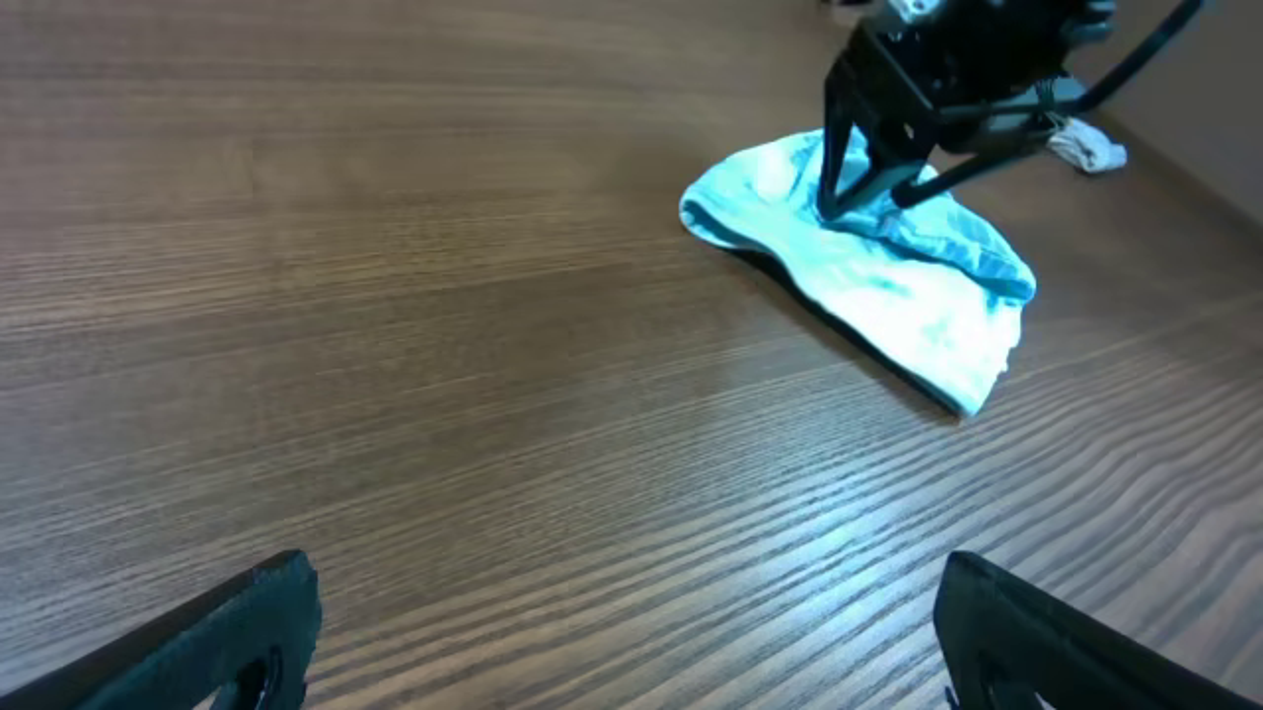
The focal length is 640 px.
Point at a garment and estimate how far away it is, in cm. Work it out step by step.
Pixel: (914, 273)
Edges: (733, 156), (1015, 345)
Span in pixels = sqrt((1015 - 733)^2 + (345 - 156)^2) = 339 px
Real span ≈ 19.3 cm
Depth = focal length * real span / span in pixels = 640 * 19.3 / 339 = 36.4 cm
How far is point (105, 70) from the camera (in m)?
0.278
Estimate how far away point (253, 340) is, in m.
0.219
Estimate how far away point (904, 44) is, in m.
0.290
